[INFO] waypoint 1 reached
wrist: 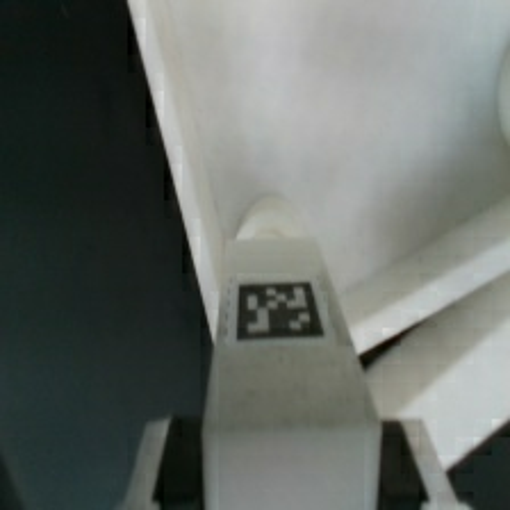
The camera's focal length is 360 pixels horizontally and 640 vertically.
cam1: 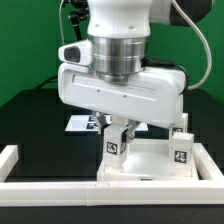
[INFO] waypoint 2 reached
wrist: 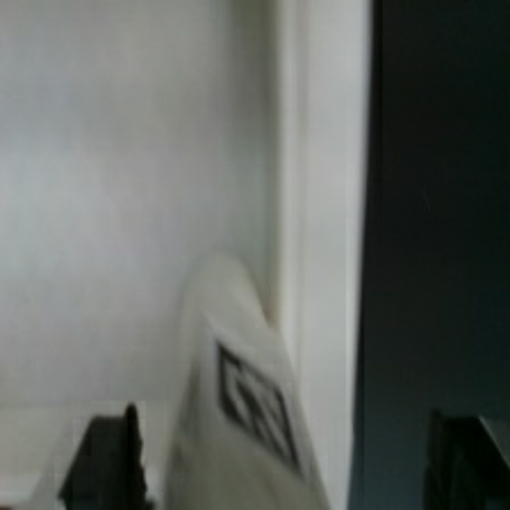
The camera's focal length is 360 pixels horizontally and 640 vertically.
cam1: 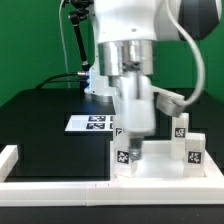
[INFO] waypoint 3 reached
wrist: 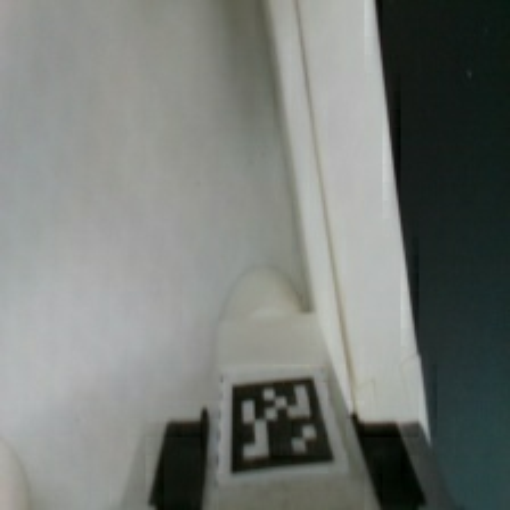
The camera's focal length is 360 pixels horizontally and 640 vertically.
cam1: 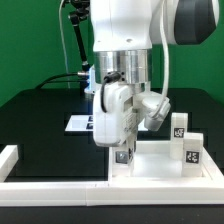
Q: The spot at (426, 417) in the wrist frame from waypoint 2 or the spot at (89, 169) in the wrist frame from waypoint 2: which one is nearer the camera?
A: spot at (89, 169) in the wrist frame from waypoint 2
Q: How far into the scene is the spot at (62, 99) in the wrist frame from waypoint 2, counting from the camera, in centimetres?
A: 12.5
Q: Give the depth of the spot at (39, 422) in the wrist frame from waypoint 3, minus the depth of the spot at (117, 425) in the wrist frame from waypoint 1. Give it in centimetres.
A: -4.5
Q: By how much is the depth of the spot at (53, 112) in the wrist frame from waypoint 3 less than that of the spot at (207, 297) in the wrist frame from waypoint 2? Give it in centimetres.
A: 2.2
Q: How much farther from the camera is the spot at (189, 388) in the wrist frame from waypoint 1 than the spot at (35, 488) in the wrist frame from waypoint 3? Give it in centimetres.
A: 3.5
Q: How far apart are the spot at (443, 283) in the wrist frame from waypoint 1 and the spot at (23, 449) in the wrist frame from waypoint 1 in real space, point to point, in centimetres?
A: 20.8
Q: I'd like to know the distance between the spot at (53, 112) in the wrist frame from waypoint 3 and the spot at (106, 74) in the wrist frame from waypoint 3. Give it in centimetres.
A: 1.9
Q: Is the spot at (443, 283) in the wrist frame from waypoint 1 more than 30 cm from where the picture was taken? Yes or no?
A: No.
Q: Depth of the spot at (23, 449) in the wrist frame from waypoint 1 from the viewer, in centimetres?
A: 19.0
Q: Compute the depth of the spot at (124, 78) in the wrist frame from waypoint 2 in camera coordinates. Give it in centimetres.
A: 12.7
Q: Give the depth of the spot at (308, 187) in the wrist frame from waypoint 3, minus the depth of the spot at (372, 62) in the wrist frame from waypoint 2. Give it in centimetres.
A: -3.9
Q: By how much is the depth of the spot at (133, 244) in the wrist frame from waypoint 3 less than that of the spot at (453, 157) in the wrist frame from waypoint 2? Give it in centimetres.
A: 2.4
